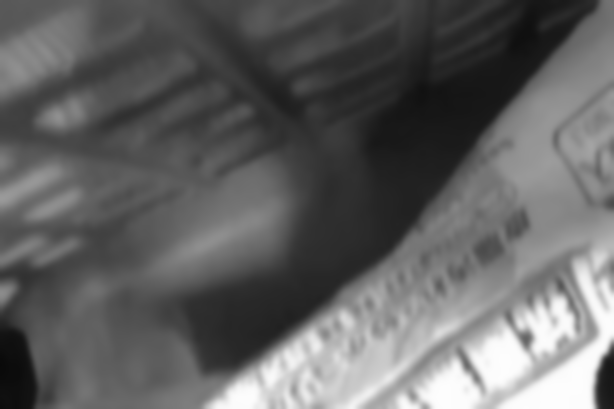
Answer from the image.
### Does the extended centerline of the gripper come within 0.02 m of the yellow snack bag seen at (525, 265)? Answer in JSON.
{"result": false}

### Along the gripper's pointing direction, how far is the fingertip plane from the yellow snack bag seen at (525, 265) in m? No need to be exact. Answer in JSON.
{"result_m": 0.04}

